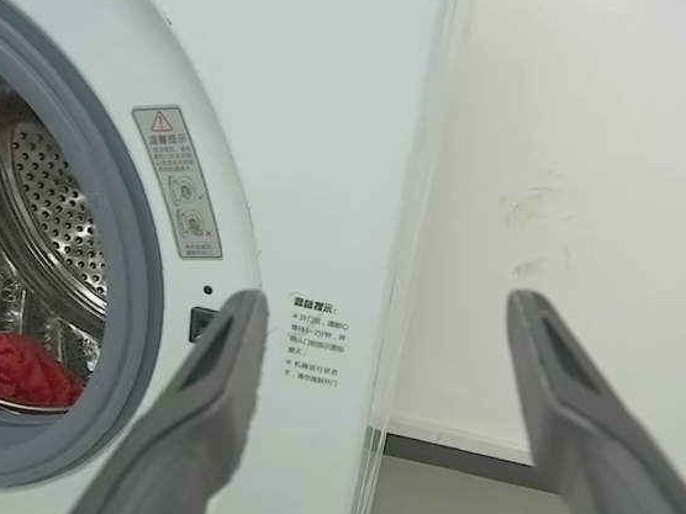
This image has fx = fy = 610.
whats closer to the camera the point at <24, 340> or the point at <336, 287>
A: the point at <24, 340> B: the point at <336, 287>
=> B
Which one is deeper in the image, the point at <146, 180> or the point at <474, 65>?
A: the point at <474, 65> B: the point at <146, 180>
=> A
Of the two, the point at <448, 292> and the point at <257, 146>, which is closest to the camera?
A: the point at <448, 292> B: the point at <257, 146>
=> B
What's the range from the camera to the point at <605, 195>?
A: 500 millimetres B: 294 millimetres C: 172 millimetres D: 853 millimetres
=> D
